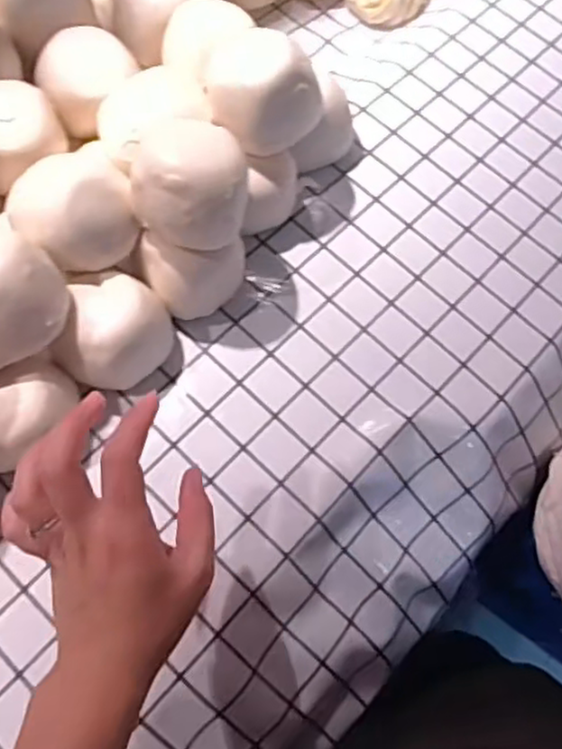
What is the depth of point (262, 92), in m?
0.52
